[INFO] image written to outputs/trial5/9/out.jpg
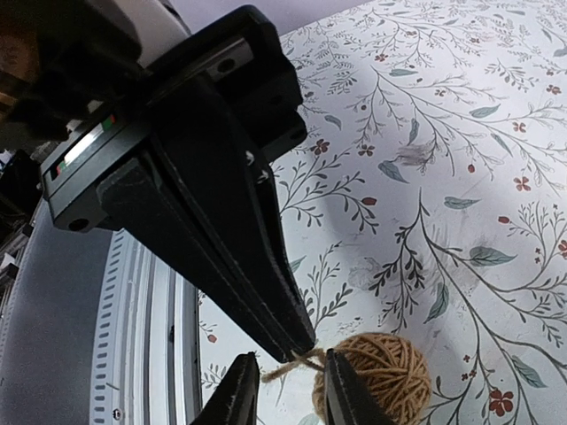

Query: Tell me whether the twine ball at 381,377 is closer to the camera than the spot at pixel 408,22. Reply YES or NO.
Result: YES
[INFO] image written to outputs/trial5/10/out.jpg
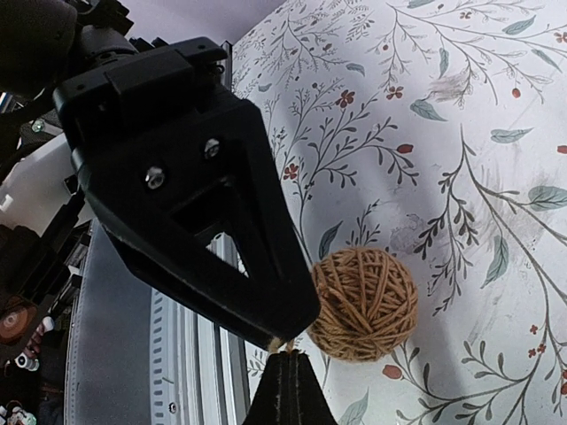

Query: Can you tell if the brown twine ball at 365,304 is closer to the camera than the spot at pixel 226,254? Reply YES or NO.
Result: YES
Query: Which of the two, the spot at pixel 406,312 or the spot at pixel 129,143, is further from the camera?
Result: spot at pixel 406,312
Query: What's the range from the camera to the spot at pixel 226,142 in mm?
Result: 96
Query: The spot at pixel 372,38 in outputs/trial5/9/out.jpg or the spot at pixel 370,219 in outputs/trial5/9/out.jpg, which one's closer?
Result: spot at pixel 370,219 in outputs/trial5/9/out.jpg
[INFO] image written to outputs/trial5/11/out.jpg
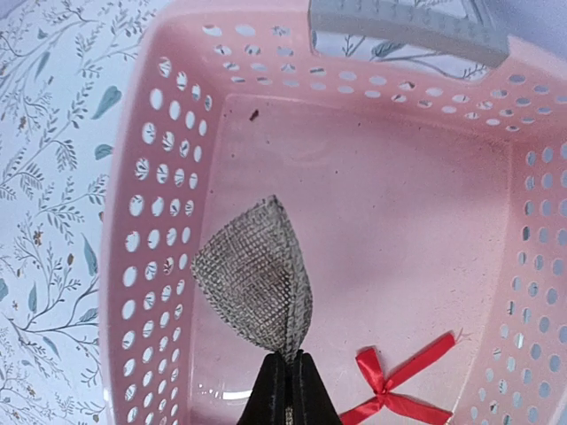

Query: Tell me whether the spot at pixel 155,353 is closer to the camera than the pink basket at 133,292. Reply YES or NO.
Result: NO
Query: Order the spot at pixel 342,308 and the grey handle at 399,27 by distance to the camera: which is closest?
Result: grey handle at 399,27
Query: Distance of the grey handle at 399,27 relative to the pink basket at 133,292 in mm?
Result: 148
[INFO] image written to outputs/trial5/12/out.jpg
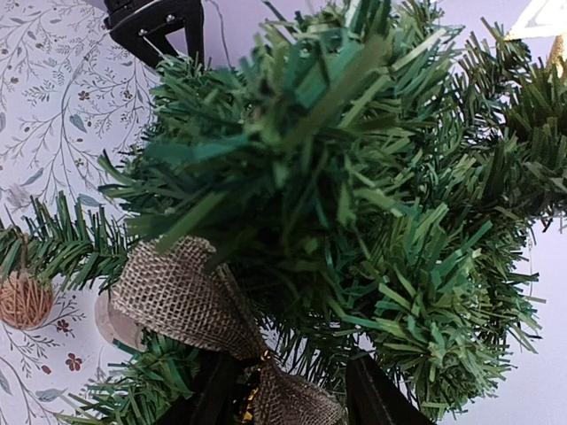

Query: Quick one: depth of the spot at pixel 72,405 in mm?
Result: 187
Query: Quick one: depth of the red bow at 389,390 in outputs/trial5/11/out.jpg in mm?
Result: 162
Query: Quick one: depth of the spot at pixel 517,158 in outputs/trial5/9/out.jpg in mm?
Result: 182
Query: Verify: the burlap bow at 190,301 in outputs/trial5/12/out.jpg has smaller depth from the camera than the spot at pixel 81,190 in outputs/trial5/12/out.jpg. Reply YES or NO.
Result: YES
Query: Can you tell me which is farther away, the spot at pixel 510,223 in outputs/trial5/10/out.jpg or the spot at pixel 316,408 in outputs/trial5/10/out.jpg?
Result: spot at pixel 510,223 in outputs/trial5/10/out.jpg
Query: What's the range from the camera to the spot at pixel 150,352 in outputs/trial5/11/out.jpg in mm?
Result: 129
